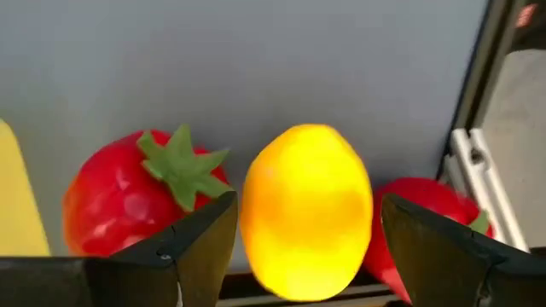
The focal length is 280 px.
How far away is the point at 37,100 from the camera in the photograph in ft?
0.430

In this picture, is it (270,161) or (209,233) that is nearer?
(209,233)

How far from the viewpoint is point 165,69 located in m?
0.133

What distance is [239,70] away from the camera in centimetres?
13.7

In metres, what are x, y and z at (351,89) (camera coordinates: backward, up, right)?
(-0.150, 0.036, 0.042)

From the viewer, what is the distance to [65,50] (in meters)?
0.124

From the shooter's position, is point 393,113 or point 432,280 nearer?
point 432,280

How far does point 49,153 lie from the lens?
0.143 metres

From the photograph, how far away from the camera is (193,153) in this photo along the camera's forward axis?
12.4 centimetres

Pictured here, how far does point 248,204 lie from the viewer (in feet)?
0.385

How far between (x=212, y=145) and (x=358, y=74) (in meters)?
0.088

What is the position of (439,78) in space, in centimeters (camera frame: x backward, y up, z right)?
(-15.4, 4.4, 9.2)

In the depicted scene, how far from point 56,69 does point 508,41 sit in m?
0.227

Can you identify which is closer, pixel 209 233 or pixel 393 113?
pixel 209 233

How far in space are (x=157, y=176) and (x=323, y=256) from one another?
0.233 feet

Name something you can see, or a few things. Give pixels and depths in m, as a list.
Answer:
- lemon (304, 209): 0.106 m
- strawberry (140, 195): 0.102 m

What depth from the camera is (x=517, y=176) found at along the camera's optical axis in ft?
0.613

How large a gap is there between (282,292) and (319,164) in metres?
0.055
